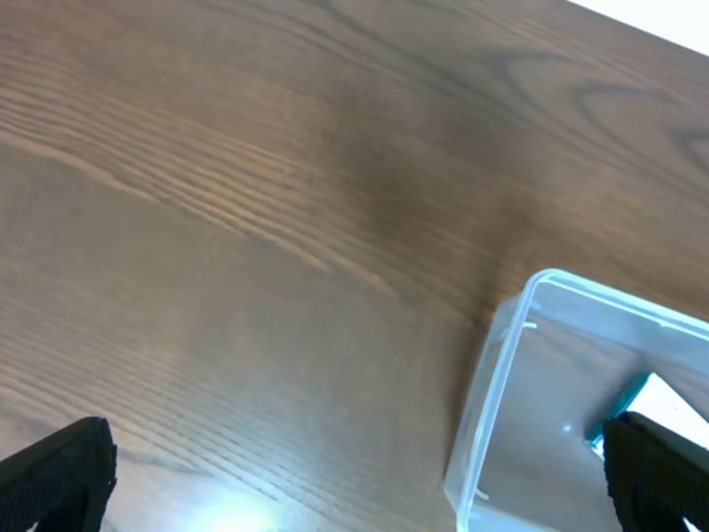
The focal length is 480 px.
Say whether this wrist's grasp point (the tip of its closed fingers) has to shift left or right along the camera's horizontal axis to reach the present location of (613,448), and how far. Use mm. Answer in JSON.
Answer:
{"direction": "right", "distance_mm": 47}

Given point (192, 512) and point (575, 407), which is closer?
point (192, 512)

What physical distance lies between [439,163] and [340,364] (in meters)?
0.198

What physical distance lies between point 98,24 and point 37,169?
147 mm

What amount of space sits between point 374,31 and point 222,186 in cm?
21.0

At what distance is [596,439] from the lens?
38.1 cm

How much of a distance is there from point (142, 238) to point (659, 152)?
47.8 cm

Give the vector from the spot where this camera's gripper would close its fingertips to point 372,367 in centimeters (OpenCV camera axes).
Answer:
(1.2, 4.8, 29.5)

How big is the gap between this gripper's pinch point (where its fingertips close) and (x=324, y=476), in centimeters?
30.5

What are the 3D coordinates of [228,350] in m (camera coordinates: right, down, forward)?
(-0.100, 0.068, 0.387)

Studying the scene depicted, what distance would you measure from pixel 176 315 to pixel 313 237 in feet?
0.418

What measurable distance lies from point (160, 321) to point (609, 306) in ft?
1.100

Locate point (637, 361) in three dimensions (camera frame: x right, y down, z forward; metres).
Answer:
(0.242, 0.082, 0.398)

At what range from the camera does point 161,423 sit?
0.373m

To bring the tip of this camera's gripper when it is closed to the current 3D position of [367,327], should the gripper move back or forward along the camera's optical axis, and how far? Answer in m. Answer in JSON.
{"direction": "forward", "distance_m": 0.301}

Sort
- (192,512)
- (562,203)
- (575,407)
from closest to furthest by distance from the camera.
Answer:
(192,512) → (575,407) → (562,203)

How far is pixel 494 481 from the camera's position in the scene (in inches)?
14.69

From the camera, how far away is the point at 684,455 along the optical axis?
71 mm

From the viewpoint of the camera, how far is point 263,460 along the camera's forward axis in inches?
14.60

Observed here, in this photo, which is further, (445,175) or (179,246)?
(445,175)

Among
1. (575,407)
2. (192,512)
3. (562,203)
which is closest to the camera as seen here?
(192,512)

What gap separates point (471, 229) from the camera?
42.0 centimetres

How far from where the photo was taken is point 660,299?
41.4cm

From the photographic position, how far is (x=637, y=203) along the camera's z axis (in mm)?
433

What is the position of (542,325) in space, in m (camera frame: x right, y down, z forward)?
(0.160, 0.051, 0.401)

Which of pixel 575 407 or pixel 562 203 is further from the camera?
pixel 562 203

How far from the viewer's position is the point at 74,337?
384 millimetres
